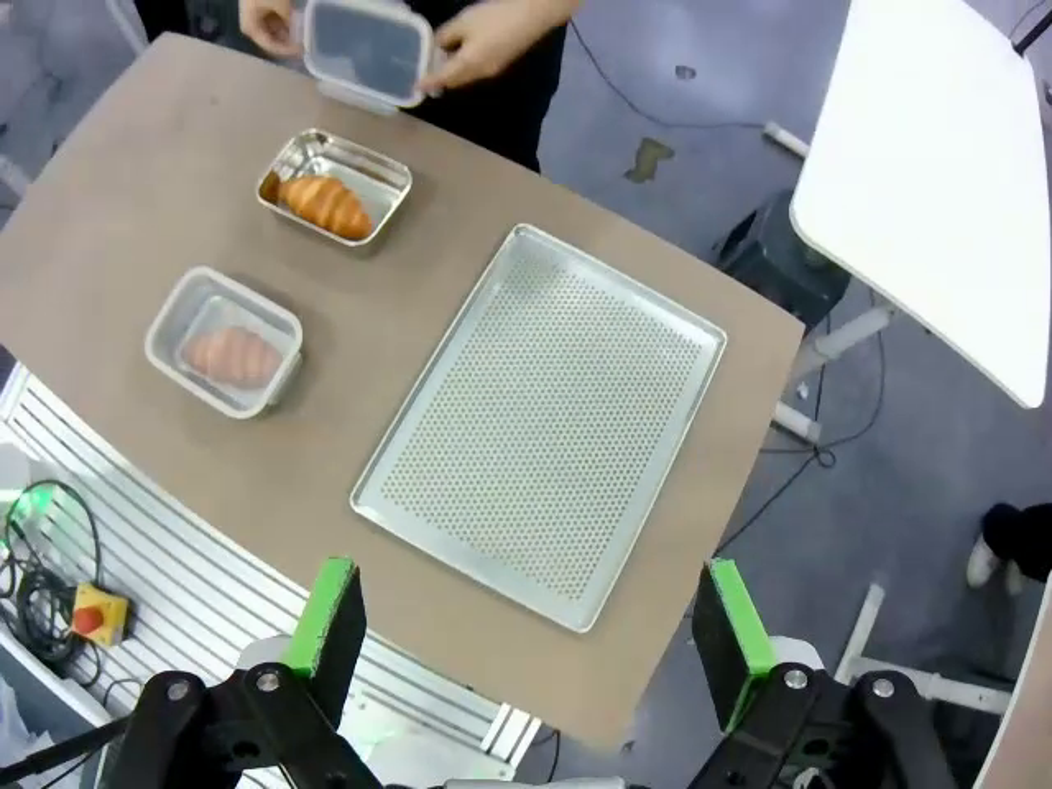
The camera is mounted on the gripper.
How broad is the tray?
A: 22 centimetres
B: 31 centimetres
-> B
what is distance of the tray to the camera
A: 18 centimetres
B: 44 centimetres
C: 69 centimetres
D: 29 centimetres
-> C
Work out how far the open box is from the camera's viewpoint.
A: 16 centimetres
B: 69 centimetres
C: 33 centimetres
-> B
